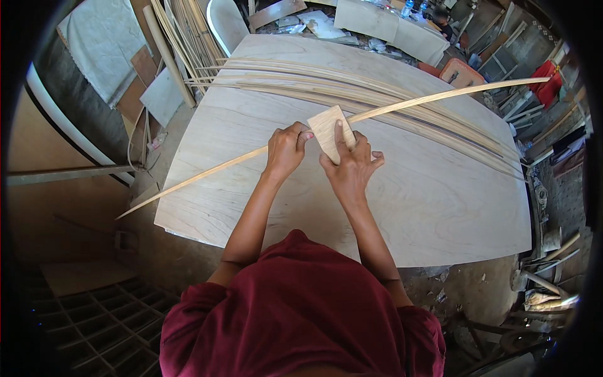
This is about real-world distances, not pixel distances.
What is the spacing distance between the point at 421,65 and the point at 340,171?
84.77 inches

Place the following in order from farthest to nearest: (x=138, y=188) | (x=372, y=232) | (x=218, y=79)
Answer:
(x=138, y=188) → (x=218, y=79) → (x=372, y=232)

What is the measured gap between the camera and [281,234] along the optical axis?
57.1 cm

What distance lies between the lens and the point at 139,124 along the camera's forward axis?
125.2 centimetres

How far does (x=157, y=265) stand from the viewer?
1092mm

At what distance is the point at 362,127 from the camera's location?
0.752 m

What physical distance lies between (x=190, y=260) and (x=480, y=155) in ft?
6.705

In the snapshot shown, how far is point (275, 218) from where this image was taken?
0.600m

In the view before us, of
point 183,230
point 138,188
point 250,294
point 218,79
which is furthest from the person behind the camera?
point 138,188

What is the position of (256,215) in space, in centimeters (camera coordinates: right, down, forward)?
(-8.6, 5.6, 34.0)

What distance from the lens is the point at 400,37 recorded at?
4.731 feet

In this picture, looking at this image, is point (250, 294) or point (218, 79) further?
point (218, 79)

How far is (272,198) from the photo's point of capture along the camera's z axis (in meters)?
0.344

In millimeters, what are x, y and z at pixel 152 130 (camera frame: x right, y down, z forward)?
(-1441, -507, 1368)

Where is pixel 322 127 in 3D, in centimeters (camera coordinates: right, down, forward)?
(3.2, -10.0, 33.0)

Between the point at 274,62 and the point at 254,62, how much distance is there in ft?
0.345

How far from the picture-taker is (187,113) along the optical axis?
1.559 m

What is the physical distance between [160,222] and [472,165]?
1.469 metres

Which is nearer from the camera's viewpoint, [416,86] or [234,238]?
[234,238]

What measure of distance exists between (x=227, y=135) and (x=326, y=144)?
49.3cm

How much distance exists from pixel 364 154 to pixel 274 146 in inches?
6.19

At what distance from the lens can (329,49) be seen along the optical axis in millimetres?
940
